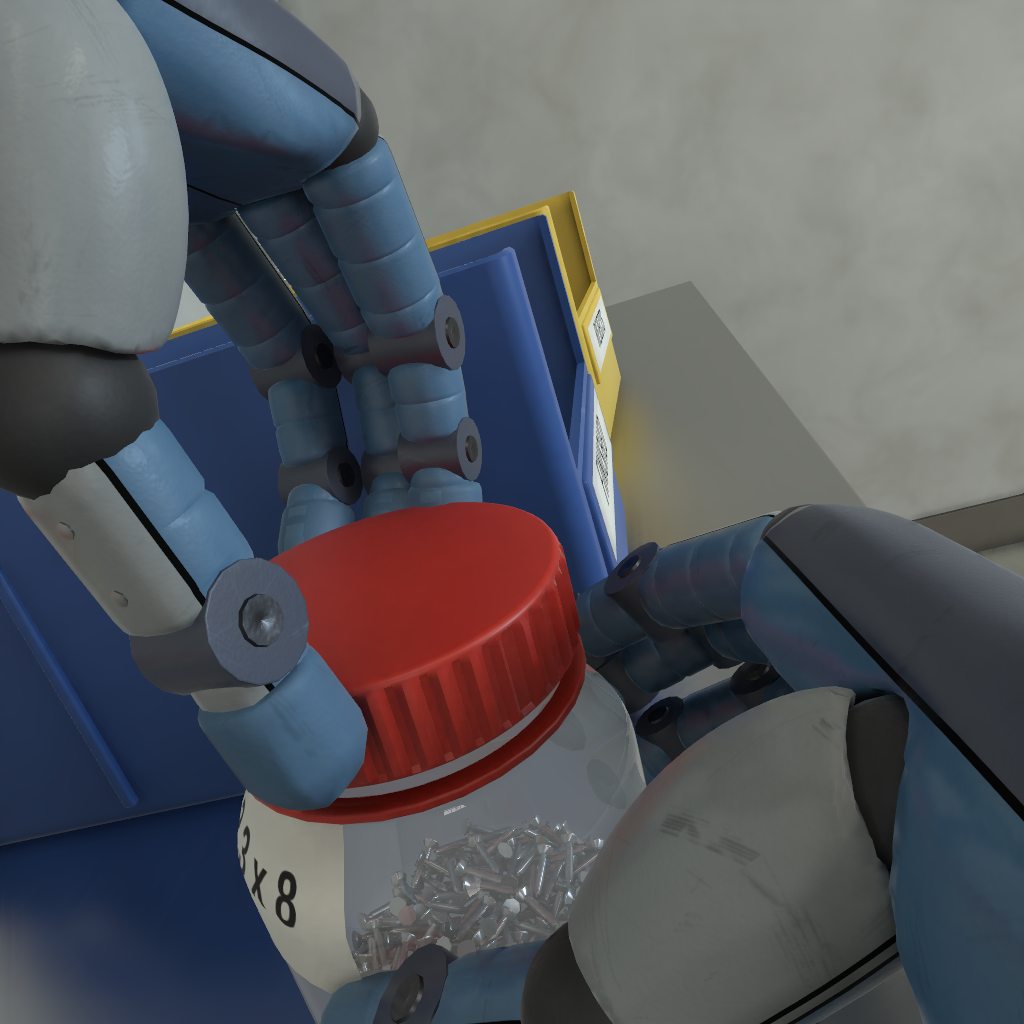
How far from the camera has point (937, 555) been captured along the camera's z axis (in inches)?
3.61

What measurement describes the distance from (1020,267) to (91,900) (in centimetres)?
172.7

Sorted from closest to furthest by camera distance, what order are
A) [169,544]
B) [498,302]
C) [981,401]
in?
1. [169,544]
2. [498,302]
3. [981,401]

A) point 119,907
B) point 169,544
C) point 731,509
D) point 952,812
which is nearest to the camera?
point 952,812

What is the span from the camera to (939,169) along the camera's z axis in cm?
146.8

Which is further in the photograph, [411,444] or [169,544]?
[411,444]

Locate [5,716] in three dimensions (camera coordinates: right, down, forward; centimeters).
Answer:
(-14.7, 5.9, 24.7)

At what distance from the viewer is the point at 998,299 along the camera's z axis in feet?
5.050

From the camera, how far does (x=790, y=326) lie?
159.1 centimetres

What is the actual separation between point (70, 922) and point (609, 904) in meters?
0.204

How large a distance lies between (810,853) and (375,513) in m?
0.105

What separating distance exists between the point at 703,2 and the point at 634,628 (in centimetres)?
155.0

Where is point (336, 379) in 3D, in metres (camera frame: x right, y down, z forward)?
(-0.034, -0.026, 0.166)

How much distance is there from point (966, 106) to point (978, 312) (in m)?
0.351

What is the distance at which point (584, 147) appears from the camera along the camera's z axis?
1.507 metres

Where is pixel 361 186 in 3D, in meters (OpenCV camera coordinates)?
(-0.022, -0.048, 0.127)

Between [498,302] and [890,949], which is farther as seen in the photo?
[498,302]

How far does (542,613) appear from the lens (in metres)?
0.116

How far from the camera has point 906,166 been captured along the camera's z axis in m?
1.471

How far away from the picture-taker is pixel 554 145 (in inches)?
59.47

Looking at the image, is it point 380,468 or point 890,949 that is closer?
point 890,949

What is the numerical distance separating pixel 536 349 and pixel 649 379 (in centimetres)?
37.0

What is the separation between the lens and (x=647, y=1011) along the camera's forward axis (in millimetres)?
77
